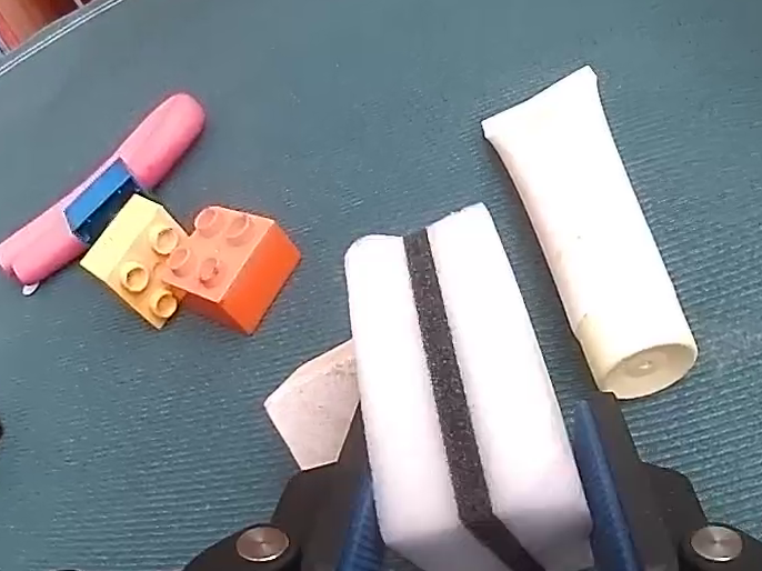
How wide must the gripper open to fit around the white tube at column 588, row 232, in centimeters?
It's about 2.5 centimeters across.
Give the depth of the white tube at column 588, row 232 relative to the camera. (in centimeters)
Looks like 15.5 centimeters.
